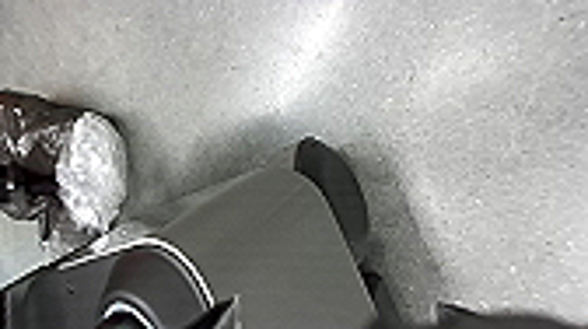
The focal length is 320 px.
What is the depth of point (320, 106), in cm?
40.0
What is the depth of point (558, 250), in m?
0.304
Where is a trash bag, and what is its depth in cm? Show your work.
Pixel: (33, 124)
Opposite edges: (64, 106), (64, 243)
Size in pixels = 243 − 106 = 137 px
True size ≈ 24.4 cm
Distance from the camera = focal length × true size / size in pixels = 320 × 24.4 / 137 = 57.0 cm
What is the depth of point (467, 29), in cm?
31.5
